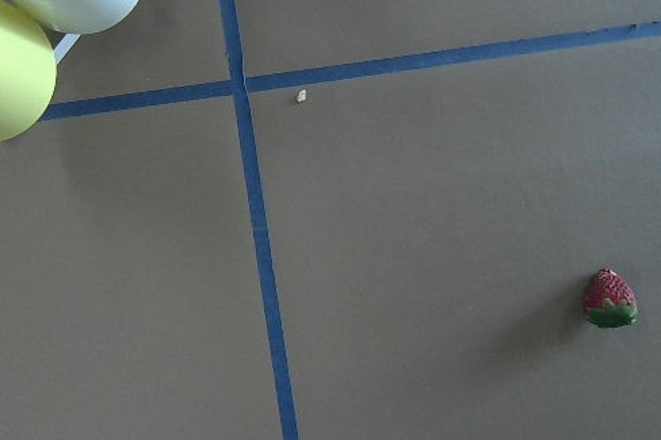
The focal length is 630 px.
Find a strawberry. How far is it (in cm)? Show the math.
Pixel: (608, 298)
Edge pixels: (610, 270), (610, 326)
Size in the image = 326 − 270 = 56 px
True size ≈ 3.6 cm
Depth = focal length × true size ÷ size in the image = 630 × 3.6 ÷ 56 = 40.5 cm
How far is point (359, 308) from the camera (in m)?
0.405
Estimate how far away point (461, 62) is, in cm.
41.0
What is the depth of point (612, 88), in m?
0.414
